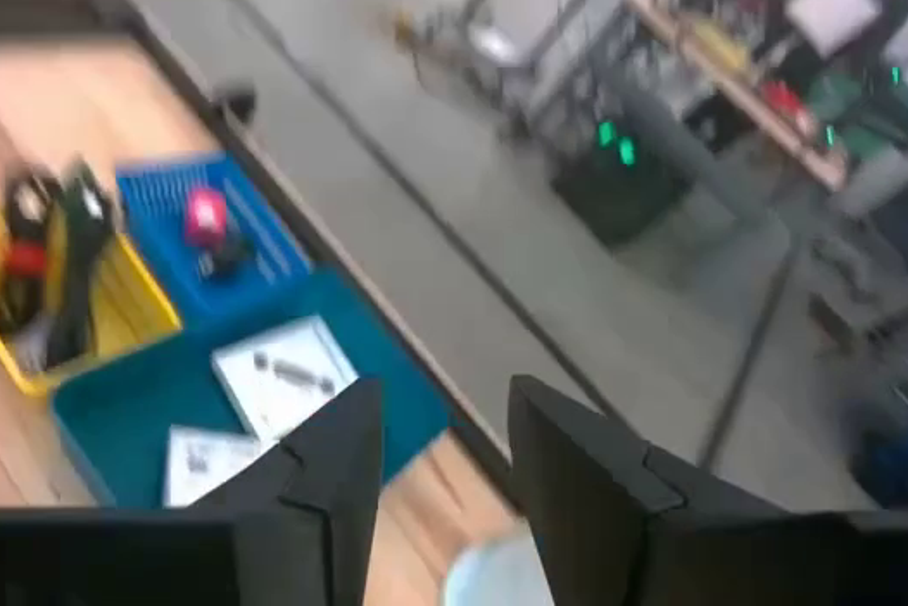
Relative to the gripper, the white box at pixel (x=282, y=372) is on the left.
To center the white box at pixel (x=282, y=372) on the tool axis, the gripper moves 10.8 centimetres to the left and 17.3 centimetres down.
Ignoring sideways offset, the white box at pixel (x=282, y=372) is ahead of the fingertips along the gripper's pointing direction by 33.4 centimetres.
